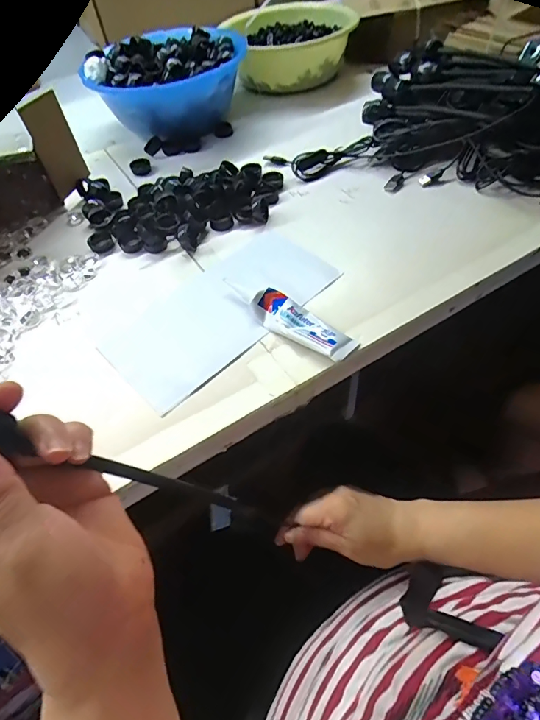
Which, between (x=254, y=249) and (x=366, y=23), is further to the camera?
(x=366, y=23)

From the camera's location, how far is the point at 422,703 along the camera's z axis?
0.252 meters

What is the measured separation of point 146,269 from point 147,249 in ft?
0.083

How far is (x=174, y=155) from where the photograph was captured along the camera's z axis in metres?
0.643

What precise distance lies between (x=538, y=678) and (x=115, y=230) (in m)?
0.542

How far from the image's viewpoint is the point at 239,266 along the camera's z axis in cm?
48.9

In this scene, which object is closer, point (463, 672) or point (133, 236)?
point (463, 672)

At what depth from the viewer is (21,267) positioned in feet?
1.650

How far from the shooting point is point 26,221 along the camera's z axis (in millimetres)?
569

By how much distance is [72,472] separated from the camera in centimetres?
21.4

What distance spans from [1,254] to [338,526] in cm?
49.1

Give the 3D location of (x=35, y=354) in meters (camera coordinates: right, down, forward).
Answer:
(-0.235, -0.006, 0.435)

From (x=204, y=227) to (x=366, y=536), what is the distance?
0.380 metres

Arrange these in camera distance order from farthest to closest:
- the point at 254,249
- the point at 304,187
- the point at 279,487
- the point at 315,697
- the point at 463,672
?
the point at 279,487 → the point at 304,187 → the point at 254,249 → the point at 315,697 → the point at 463,672

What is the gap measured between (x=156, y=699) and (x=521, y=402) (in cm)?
68.2

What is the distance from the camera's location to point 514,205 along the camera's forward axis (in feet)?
1.603

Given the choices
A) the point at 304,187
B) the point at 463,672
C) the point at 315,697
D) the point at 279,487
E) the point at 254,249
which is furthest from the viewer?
the point at 279,487

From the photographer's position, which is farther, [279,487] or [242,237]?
[279,487]

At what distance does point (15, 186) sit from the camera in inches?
22.99

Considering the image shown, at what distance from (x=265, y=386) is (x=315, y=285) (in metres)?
0.139

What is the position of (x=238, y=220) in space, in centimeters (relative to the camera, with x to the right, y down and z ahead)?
(-3.8, -16.8, 52.5)

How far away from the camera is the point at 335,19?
0.738 meters

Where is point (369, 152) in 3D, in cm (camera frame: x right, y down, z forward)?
(13.3, -27.6, 57.8)
